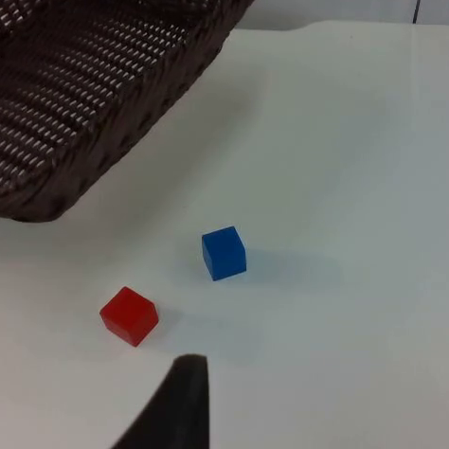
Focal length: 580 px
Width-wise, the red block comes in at four centimetres.
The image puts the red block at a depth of forty-three centimetres.
